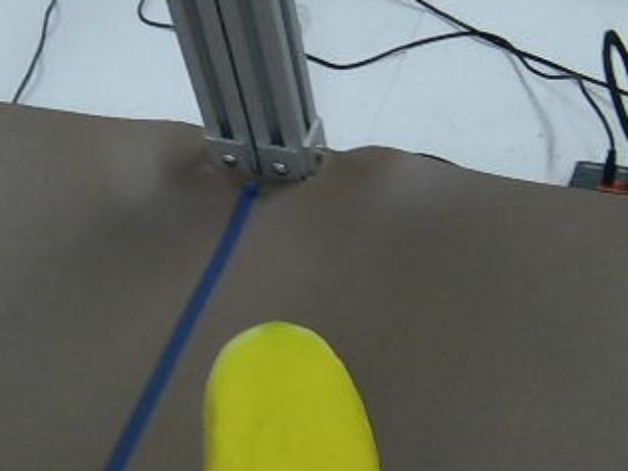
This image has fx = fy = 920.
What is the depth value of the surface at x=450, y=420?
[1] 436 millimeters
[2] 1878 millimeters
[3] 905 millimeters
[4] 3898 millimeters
[1] 436 millimeters
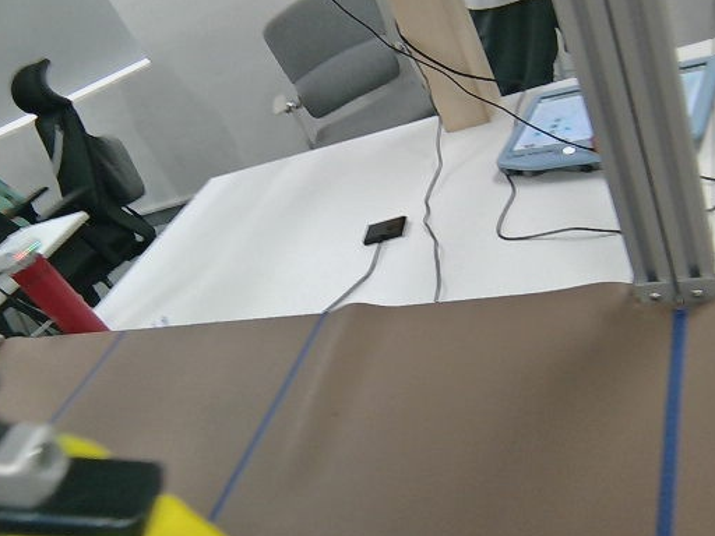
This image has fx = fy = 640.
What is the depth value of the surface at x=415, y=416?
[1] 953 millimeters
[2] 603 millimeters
[2] 603 millimeters
